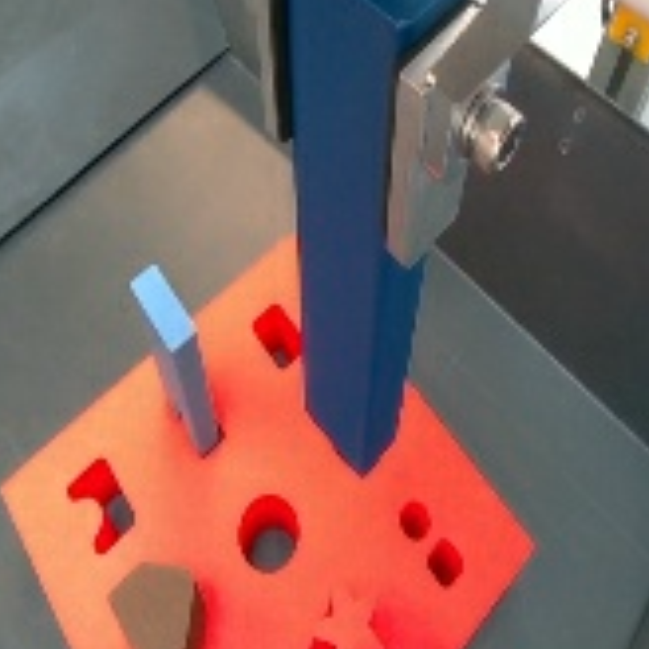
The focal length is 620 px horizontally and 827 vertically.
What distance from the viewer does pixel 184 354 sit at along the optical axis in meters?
0.310

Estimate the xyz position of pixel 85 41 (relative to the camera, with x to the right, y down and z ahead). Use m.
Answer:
(-0.208, -0.185, 0.528)

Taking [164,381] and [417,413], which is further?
[417,413]

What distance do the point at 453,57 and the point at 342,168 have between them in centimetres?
4.1

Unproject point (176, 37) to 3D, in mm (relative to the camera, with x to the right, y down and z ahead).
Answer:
(-139, -202, 568)

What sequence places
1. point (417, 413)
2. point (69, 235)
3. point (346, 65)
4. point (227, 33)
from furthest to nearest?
point (227, 33) > point (69, 235) > point (417, 413) > point (346, 65)

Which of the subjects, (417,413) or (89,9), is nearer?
(417,413)

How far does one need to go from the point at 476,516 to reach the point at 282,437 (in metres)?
0.124

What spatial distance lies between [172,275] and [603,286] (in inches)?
12.77

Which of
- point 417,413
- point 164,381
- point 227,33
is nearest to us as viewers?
point 164,381

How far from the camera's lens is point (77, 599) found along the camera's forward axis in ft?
1.155

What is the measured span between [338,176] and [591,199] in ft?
1.033

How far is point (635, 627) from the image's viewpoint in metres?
0.403

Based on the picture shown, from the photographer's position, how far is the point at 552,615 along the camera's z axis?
405mm

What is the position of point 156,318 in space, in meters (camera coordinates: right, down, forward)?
(-0.084, -0.002, 0.308)

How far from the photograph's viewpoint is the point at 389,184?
13.5 cm

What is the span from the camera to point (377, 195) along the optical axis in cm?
13.8

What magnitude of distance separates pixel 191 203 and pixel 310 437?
0.700ft

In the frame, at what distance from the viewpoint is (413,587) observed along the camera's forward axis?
35.9cm

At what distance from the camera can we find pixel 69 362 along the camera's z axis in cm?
46.5

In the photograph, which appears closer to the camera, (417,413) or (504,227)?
(417,413)

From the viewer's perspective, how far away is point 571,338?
1.510 feet

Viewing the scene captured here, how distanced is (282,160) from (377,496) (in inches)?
10.25
